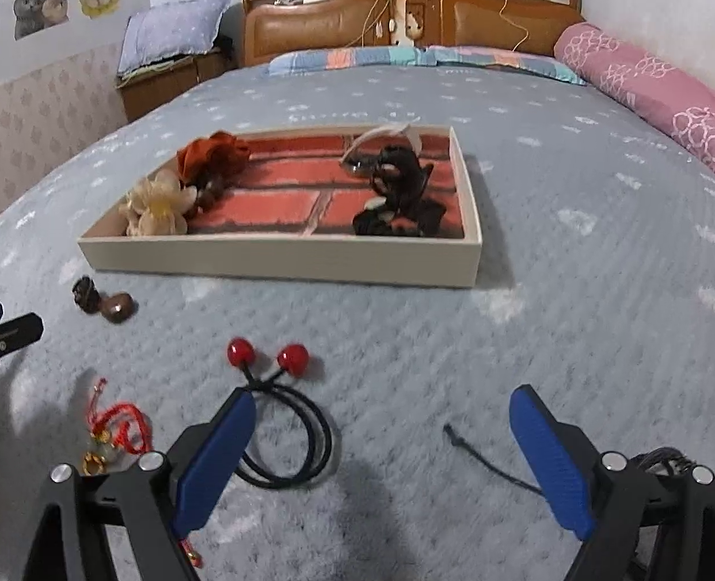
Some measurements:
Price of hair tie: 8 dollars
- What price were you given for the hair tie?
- 8 dollars
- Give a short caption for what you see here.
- Hair accessories and a tray on a bed
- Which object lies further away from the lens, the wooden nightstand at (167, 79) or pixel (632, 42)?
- The wooden nightstand at (167, 79)
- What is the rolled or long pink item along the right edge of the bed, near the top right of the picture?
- It is a pink pillow or bolster with a white flower-like pattern.
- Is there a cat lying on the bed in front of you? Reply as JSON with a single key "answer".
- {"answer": "no"}
